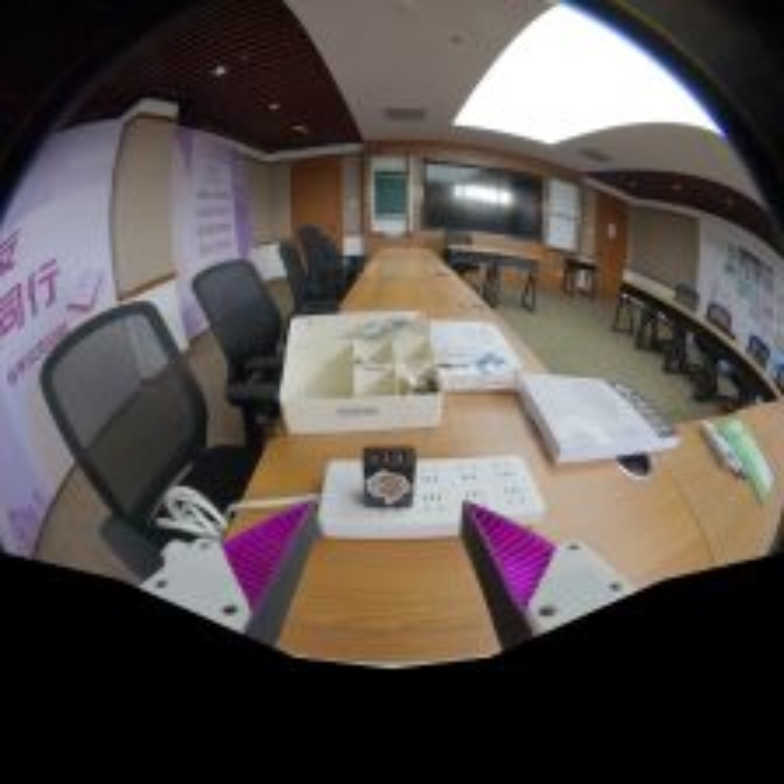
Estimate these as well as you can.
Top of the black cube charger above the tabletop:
8.3 centimetres
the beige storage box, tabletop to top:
10.4 centimetres
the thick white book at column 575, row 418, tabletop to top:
3.1 centimetres
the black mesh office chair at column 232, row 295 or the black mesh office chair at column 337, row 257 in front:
the black mesh office chair at column 232, row 295
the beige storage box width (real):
21.5 centimetres
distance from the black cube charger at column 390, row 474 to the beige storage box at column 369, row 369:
20.1 centimetres
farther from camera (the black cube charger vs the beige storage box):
the beige storage box
